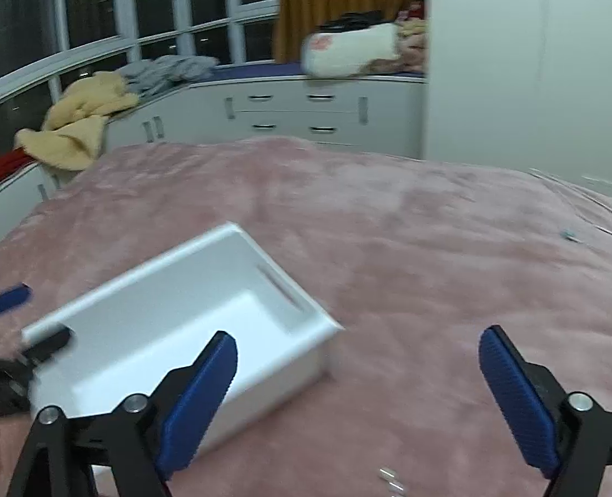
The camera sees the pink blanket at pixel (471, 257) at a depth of 0.44 meters.
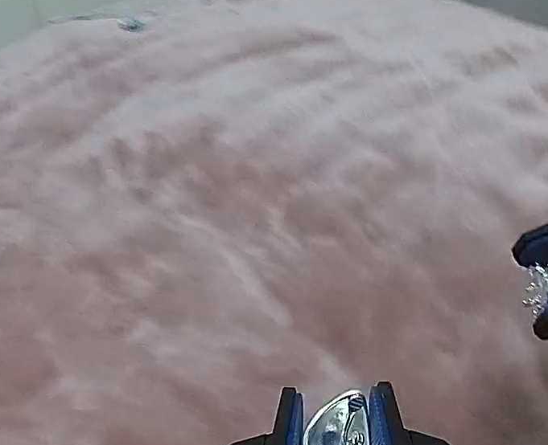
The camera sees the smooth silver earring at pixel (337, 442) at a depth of 0.11 meters.
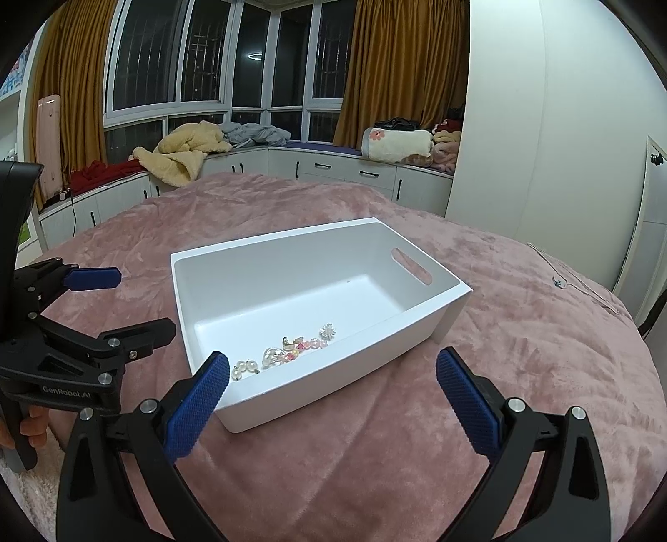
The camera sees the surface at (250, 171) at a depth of 1.80 meters.
